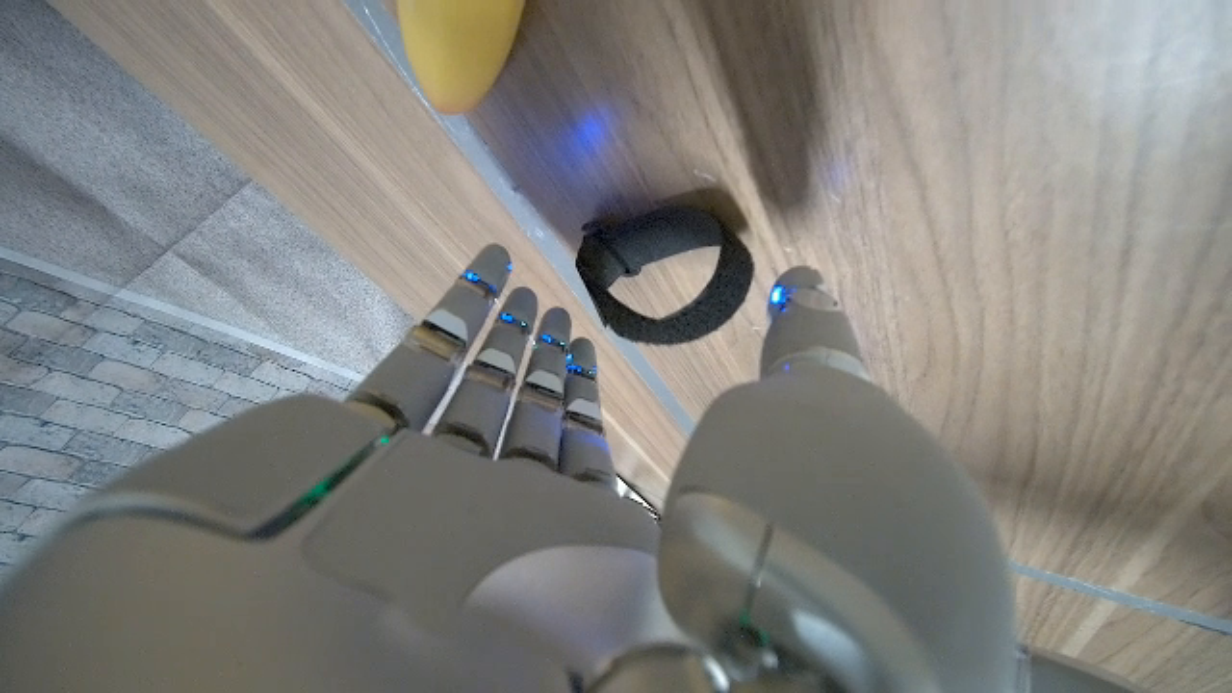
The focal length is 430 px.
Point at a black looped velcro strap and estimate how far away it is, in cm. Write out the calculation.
Pixel: (678, 230)
Opposite edges: (590, 297), (748, 255)
Size in pixels = sqrt((748 - 590)^2 + (297 - 255)^2) = 163 px
Physical size: about 6.3 cm
Distance = focal length * physical size / size in pixels = 430 * 6.3 / 163 = 16.6 cm
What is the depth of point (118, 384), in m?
0.320
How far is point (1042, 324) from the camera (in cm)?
14.3
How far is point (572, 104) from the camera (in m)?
0.156
